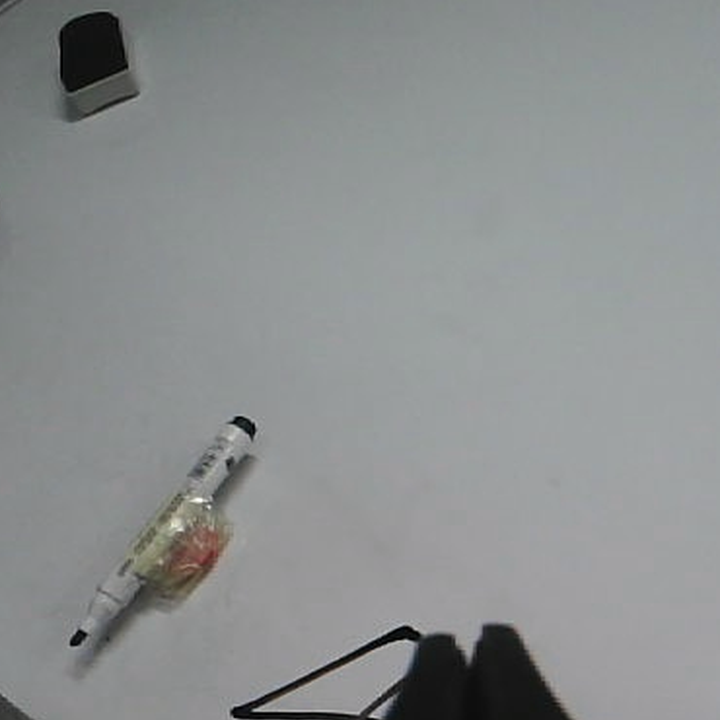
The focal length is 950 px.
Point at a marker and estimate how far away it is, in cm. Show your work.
Location: (113, 594)
Edge pixels: (74, 645), (250, 422)
Span in pixels = √((250 - 74)² + (645 - 422)²) = 284 px
Actual span ≈ 13.0 cm
Depth = focal length · actual span / span in pixels = 950 · 13.0 / 284 = 43.5 cm
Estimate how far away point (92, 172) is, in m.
0.711
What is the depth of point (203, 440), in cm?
51.0
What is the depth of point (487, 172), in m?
0.589
